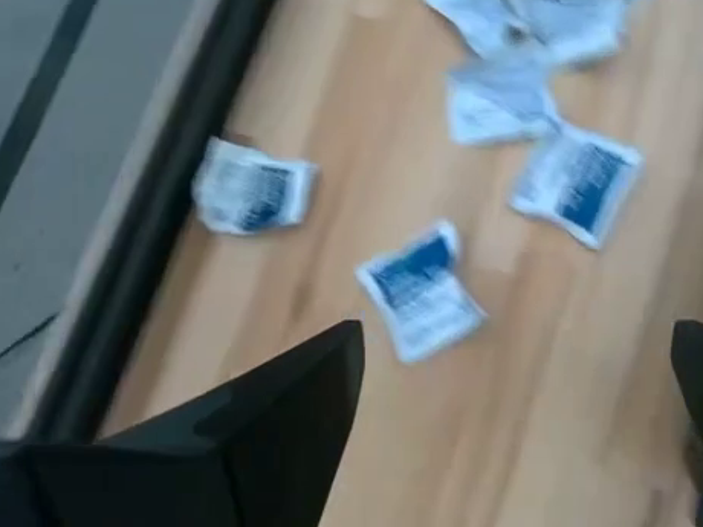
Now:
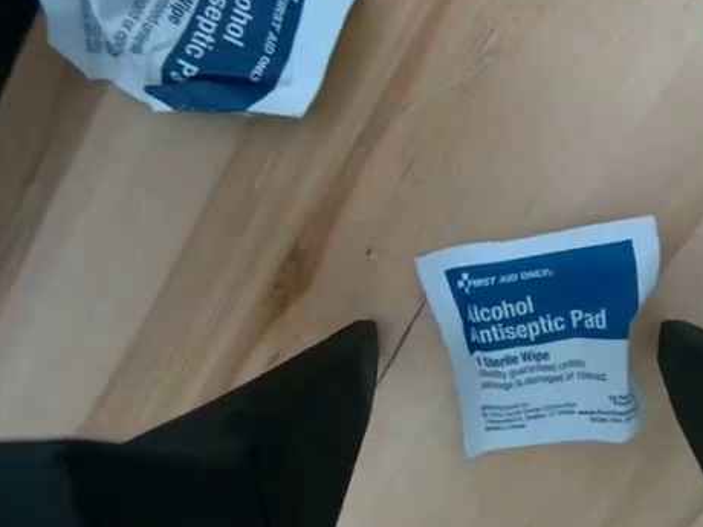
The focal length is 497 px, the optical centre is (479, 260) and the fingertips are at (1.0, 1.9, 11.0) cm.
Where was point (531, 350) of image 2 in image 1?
[418, 298]
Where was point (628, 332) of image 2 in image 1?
[453, 273]
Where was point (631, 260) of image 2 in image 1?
[443, 238]
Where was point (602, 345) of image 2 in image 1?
[446, 283]
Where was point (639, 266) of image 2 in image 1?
[448, 241]
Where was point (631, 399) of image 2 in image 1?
[468, 304]
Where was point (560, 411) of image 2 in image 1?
[438, 324]
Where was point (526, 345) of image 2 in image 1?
[415, 297]
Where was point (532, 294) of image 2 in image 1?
[410, 270]
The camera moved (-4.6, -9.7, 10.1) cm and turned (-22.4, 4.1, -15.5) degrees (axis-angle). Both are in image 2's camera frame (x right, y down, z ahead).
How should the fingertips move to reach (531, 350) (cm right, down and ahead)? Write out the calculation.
In image 1: (418, 298)
Lens distortion: small
Corrected for the turn = (418, 298) rotated by (22.4, -4.1, 15.5) degrees = (396, 75)
Parallax in y = 75 - 350 = -275 px
Pixels from centre = 75 - 260 = -185 px
Depth = (focal length × move down - pixels from centre × move ahead) / parallax = (497 × (-9.7) - (-185) × 10.1) / (-275) = (-4820.9 - (-1868.5)) / (-275) = -2952.4 / (-275) = 10.7 cm
Right of the camera = (x - centre x) × depth / focal length = (531 - 479) × 10.7 / 497 = 1.1 cm
Down from the camera = (y - centre y) × depth / focal length = (350 - 260) × 10.7 / 497 = 1.9 cm
From the fingertips = (right, down, depth) - fingertips = (1.1, 1.9, 10.7) - (1.0, 1.9, 11.0) = (0.1, 0.0, -0.3) cm
Would closing now pinch that exact spot? yes
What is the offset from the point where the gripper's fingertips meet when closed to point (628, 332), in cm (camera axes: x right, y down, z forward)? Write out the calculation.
In image 1: (453, 273)
Lens distortion: small
Corrected for the turn = (453, 273) rotated by (22.4, -4.1, 15.5) degrees = (439, 59)
Parallax in y = 59 - 332 = -273 px
Pixels from centre = 59 - 260 = -201 px
Depth = (focal length × move down - pixels from centre × move ahead) / parallax = (497 × (-9.7) - (-201) × 10.1) / (-273) = (-4820.9 - (-2030.1)) / (-273) = -2790.8 / (-273) = 10.2 cm
Right of the camera = (x - centre x) × depth / focal length = (628 - 479) × 10.2 / 497 = 3.1 cm
Down from the camera = (y - centre y) × depth / focal length = (332 - 260) × 10.2 / 497 = 1.5 cm
From the fingertips = (right, down, depth) - fingertips = (3.1, 1.5, 10.2) - (1.0, 1.9, 11.0) = (2.1, -0.4, -0.8) cm
Would closing now pinch that exact spot? maybe
